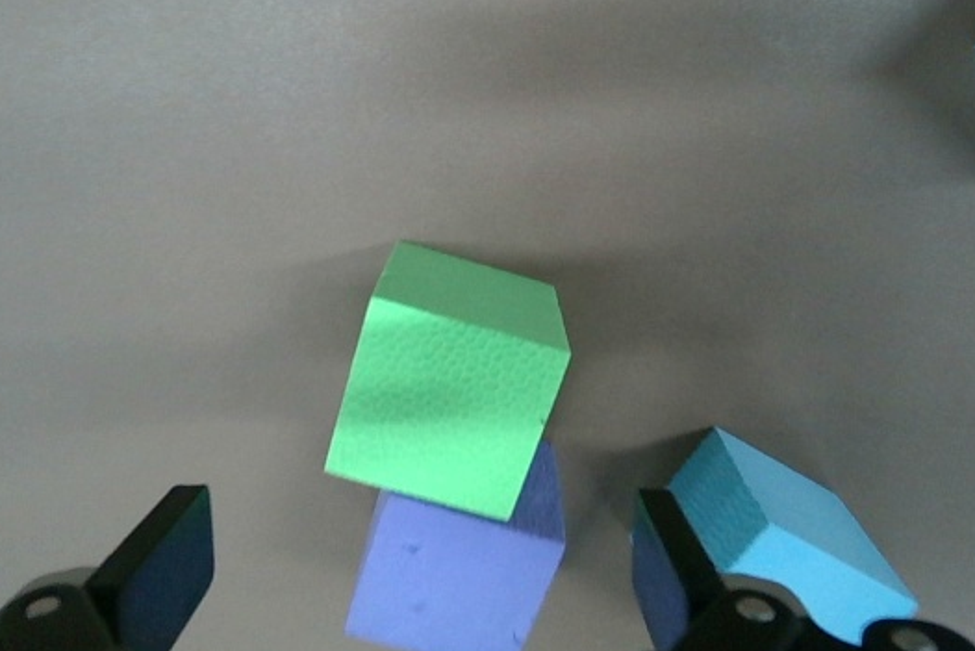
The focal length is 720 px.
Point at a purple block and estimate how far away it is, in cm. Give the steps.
Location: (462, 579)
Edge pixels: (374, 520), (556, 569)
Span in the image = √((556 − 374)² + (569 − 520)²) = 188 px
True span ≈ 6.1 cm
Distance = focal length × true span / span in the image = 720 × 6.1 / 188 = 23.4 cm
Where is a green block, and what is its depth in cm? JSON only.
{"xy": [455, 379], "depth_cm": 21.0}
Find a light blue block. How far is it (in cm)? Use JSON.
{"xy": [779, 523], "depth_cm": 22.8}
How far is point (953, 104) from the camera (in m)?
0.243
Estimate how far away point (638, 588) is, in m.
0.147
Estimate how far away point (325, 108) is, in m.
0.248
